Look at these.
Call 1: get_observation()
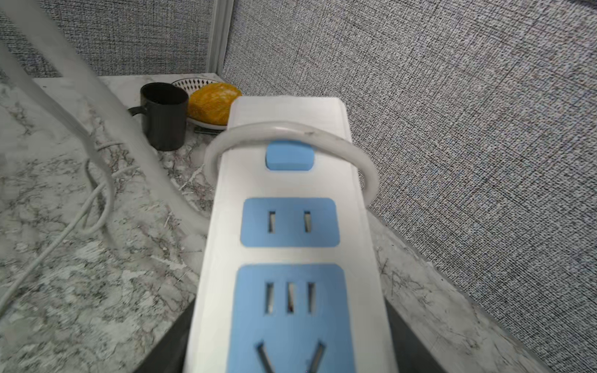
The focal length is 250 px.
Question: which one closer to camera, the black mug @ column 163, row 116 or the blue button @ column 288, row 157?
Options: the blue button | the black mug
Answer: the blue button

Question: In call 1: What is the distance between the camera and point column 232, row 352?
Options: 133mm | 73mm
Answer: 73mm

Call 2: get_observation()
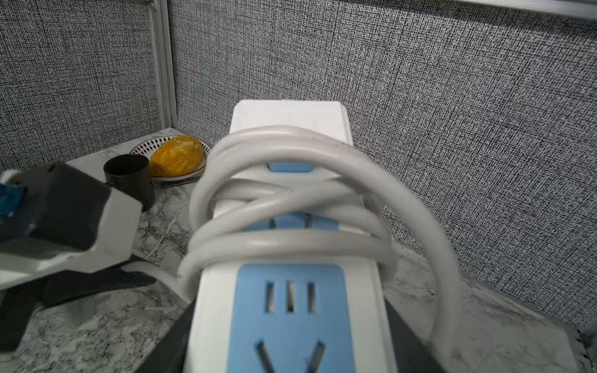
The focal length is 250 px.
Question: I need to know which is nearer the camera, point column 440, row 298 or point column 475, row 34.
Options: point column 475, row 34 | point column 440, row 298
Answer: point column 440, row 298

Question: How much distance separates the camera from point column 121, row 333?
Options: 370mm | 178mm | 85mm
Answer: 370mm

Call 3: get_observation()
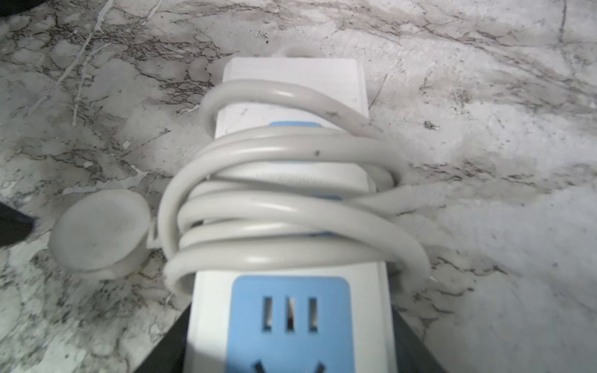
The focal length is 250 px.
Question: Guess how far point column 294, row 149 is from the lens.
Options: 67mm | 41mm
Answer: 67mm

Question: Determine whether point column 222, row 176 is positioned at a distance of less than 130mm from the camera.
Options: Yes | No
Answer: Yes

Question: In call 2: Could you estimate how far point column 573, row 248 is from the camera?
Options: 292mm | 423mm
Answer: 423mm

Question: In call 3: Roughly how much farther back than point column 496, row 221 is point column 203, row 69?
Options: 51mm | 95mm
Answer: 51mm

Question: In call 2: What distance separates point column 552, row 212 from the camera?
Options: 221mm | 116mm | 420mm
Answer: 420mm

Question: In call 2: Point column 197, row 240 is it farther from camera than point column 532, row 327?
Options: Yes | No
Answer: No

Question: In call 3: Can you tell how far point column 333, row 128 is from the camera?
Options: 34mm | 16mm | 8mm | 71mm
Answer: 71mm

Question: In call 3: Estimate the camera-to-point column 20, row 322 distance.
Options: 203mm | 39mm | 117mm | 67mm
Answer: 117mm

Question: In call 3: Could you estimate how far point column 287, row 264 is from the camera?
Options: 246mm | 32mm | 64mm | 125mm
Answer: 64mm

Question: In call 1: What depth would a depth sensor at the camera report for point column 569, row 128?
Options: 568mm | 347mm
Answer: 347mm

